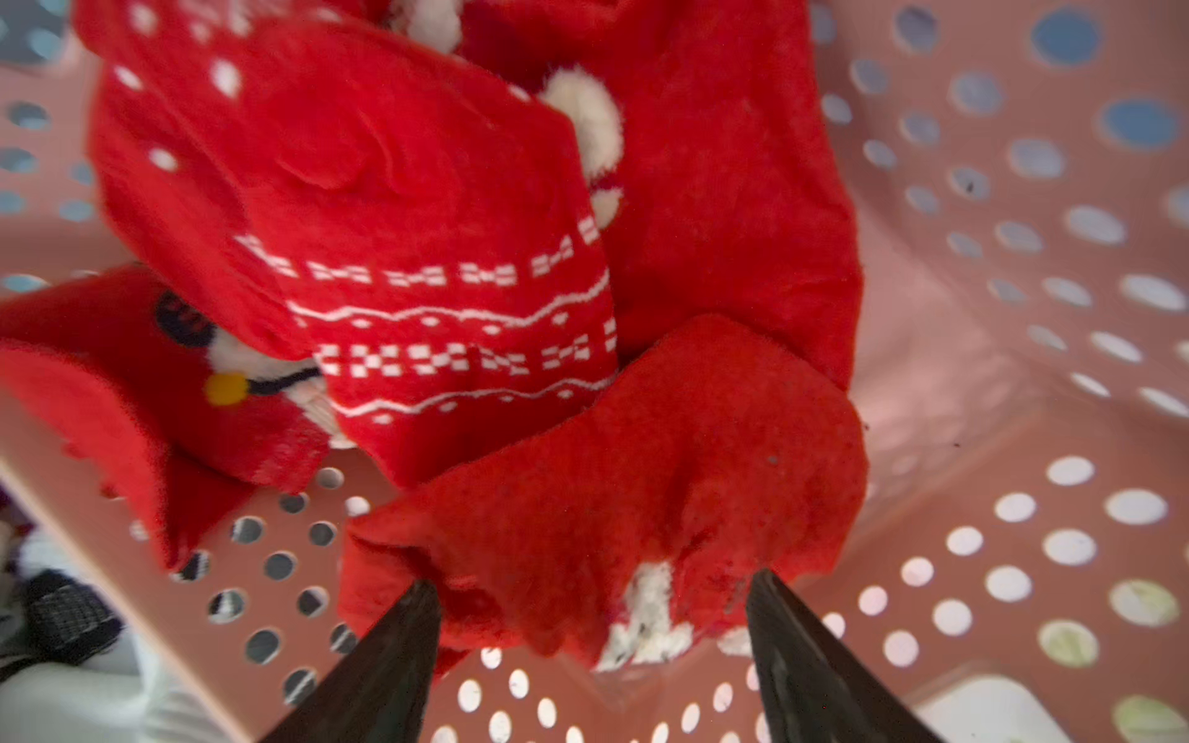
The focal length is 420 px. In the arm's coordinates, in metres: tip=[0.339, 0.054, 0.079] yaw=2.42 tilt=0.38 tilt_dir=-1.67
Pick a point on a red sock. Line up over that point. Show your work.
Red sock: pixel (612, 487)
Going straight down, the gripper lands at: (591, 600)
Gap right in the picture ≈ 0.004 m
Gap up in the picture ≈ 0.023 m
Picture right, in the arm's axes = (cos(yaw), sin(yaw)) = (cos(2.42), sin(2.42)) = (-0.751, 0.661)
Picture up, in the arm's axes = (-sin(yaw), cos(yaw)) = (-0.661, -0.751)
Move = gap right × picture right + gap up × picture up = 0.004 × (-0.751, 0.661) + 0.023 × (-0.661, -0.751) = (-0.018, -0.015) m
New position = tip + move = (0.339, 0.054) + (-0.018, -0.015) = (0.321, 0.039) m
Distance to move = √((-0.018)² + (-0.015)²) = 0.023 m
Already lined up (within 0.02 m)? 0.023 ≥ 0.02, so no
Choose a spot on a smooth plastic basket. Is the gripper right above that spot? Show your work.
Smooth plastic basket: pixel (932, 380)
Going straight down, the gripper lands at: (591, 600)
Gap right in the picture ≈ 0.093 m
Gap up in the picture ≈ 0.041 m
Picture right, in the arm's axes = (cos(yaw), sin(yaw)) = (cos(2.42), sin(2.42)) = (-0.751, 0.661)
Picture up, in the arm's axes = (-sin(yaw), cos(yaw)) = (-0.661, -0.751)
Move = gap right × picture right + gap up × picture up = 0.093 × (-0.751, 0.661) + 0.041 × (-0.661, -0.751) = (-0.097, 0.031) m
New position = tip + move = (0.339, 0.054) + (-0.097, 0.031) = (0.242, 0.085) m
Distance to move = √((-0.097)² + 0.031²) = 0.102 m
Lined up (within 0.02 m)? 0.102 ≥ 0.02, so no
